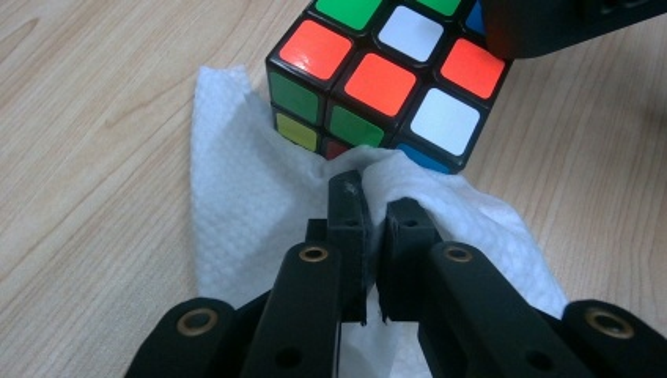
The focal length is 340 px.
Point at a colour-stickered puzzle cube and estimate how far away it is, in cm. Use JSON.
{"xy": [386, 74], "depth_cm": 8.6}
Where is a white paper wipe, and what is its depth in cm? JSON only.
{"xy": [258, 177], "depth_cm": 12.4}
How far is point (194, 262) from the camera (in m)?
0.119
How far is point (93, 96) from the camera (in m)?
0.138
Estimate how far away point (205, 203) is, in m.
0.118
